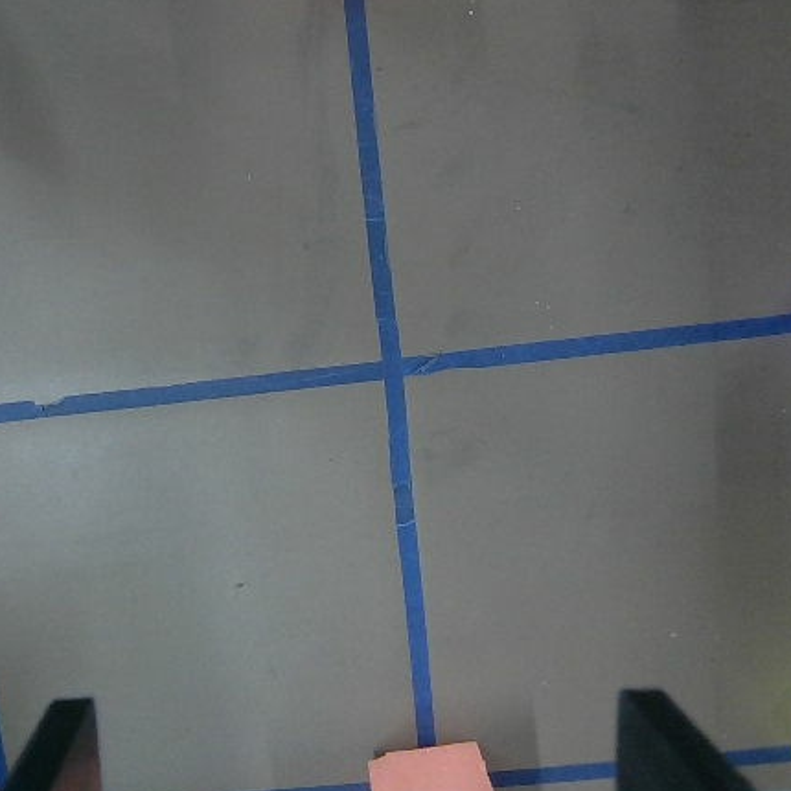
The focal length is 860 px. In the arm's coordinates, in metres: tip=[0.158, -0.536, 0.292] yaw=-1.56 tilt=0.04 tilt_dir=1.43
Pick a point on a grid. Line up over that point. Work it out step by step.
Grid: pixel (392, 368)
Spot straight below the gripper: (336, 455)
Error right in the image ~ 0.029 m
Error up in the image ~ 0.046 m
Image right, in the arm's axes = (cos(yaw), sin(yaw)) = (cos(-1.56), sin(-1.56)) = (0.011, -1.000)
Image up, in the arm's axes = (-sin(yaw), cos(yaw)) = (1.000, 0.011)
Move = error right * image right + error up * image up = 0.029 * (0.011, -1.000) + 0.046 * (1.000, 0.011) = (0.046, -0.028) m
New position = tip + move = (0.158, -0.536) + (0.046, -0.028) = (0.204, -0.564) m
Distance to move = sqrt(0.046**2 + (-0.028)**2) = 0.054 m
Already lined up (within 0.02 m)? 0.054 >= 0.02, so no
